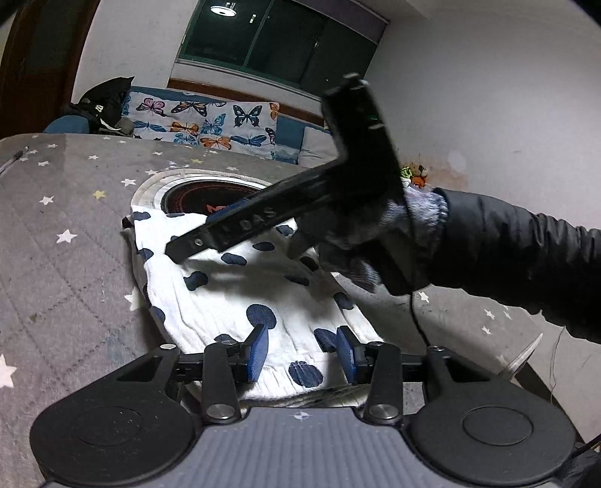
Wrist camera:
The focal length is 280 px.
[request] Tell me the distance from the camera to the surface at (240, 78).
[reply] About 218 cm from the camera.
[request] Can you estimate how far the surface at (421, 80) is from the surface at (409, 170)?
[reply] 99 cm
[request] Please tell me whether the surface at (421, 80) or the surface at (370, 79) is farther from the camera.
[reply] It's the surface at (370, 79).
